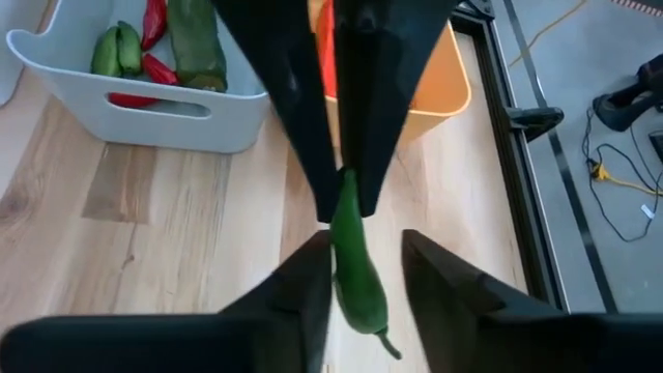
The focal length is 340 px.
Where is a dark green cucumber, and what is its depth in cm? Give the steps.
Location: (197, 24)
Edge pixels: (173, 50), (219, 41)
Size in pixels = sqrt((219 - 173)^2 + (50 - 41)^2) = 47 px
True size ≈ 3.5 cm
Distance = focal length * true size / size in pixels = 340 * 3.5 / 47 = 25.3 cm
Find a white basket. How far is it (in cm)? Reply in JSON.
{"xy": [214, 124], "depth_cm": 22.2}
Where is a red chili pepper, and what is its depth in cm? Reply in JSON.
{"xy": [155, 16], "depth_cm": 27.0}
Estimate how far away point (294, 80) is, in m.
0.07
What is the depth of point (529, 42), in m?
2.21
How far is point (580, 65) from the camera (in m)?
2.30
